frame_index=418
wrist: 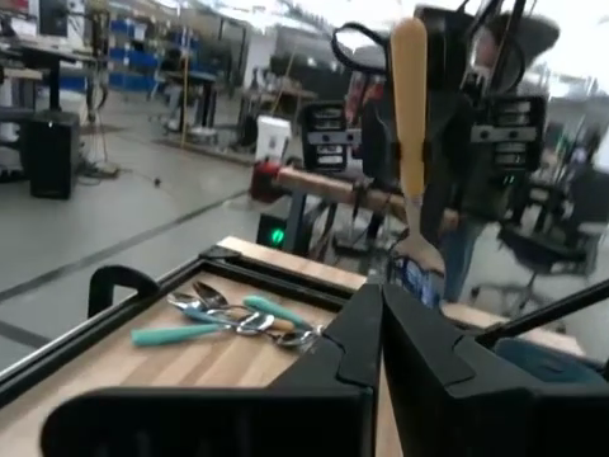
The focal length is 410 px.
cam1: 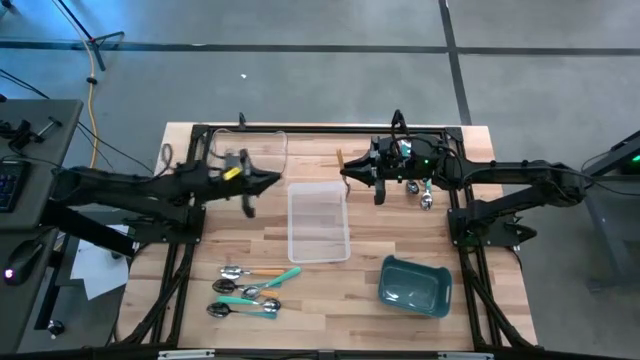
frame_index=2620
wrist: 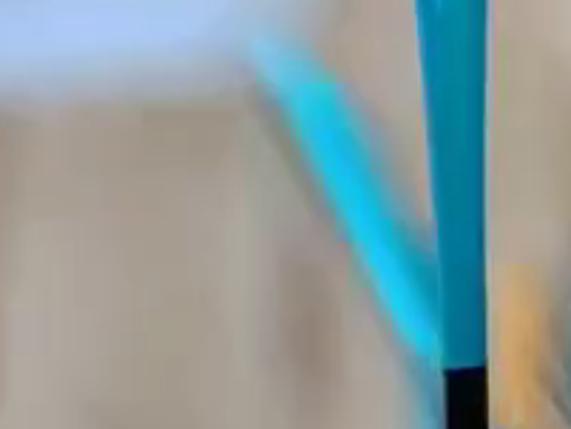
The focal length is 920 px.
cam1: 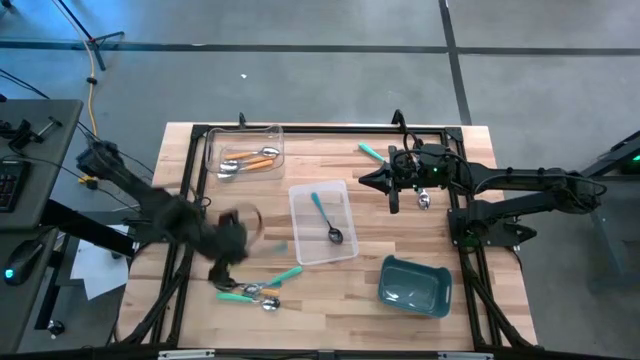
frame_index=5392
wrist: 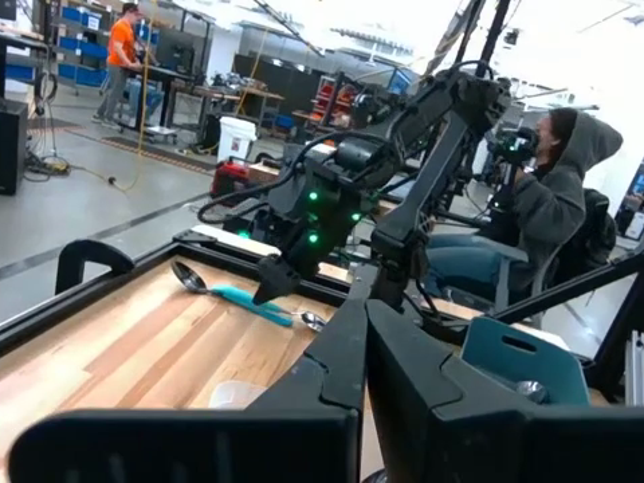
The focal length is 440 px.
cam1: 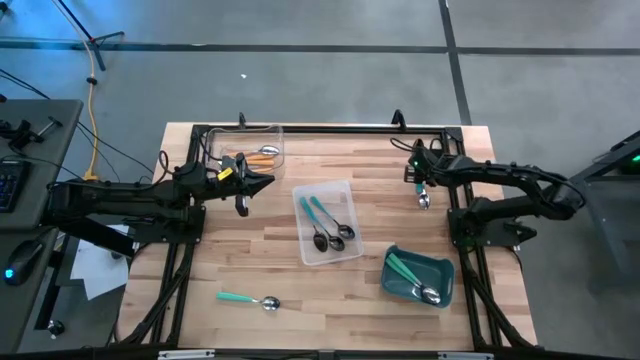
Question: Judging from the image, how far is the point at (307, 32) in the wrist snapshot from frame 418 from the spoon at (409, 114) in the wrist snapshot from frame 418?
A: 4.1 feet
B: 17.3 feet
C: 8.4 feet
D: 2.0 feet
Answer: B

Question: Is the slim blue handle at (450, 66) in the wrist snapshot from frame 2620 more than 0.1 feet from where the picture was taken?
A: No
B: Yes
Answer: B

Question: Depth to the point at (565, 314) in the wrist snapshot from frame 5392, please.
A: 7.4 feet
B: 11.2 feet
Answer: B

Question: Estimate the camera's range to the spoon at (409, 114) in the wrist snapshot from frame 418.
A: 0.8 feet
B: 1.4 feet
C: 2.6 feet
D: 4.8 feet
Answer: A

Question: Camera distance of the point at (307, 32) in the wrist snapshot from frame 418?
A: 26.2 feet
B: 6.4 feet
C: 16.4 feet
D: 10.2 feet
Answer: C

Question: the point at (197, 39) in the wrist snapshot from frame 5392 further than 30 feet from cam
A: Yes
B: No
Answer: B

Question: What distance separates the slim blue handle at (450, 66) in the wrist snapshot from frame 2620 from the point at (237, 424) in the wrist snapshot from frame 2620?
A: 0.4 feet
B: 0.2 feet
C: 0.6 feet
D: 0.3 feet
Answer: C

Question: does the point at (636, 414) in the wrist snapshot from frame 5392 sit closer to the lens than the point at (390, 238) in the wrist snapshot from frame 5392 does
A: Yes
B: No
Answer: A

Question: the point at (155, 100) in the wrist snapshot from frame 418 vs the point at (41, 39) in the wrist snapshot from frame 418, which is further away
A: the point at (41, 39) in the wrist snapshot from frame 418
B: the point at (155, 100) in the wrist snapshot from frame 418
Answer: B

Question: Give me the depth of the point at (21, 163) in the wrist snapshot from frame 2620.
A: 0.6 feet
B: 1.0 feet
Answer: B

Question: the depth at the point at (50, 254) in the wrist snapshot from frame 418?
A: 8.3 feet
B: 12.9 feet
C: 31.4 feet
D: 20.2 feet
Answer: A

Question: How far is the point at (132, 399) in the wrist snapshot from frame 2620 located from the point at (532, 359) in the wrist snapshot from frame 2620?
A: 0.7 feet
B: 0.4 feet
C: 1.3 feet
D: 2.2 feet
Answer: B

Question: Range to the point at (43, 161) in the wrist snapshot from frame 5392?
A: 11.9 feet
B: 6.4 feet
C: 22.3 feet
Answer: A

